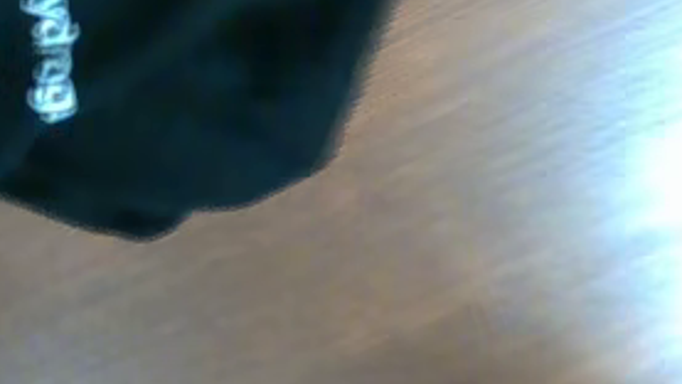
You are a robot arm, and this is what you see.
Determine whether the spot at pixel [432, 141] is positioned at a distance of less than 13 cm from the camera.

no

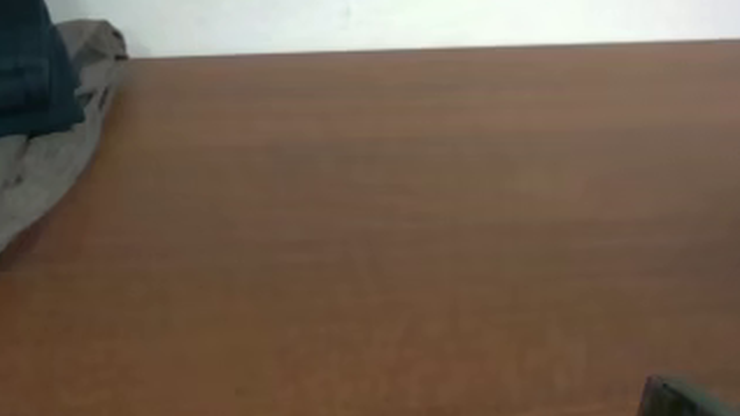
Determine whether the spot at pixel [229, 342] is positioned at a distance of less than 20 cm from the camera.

no

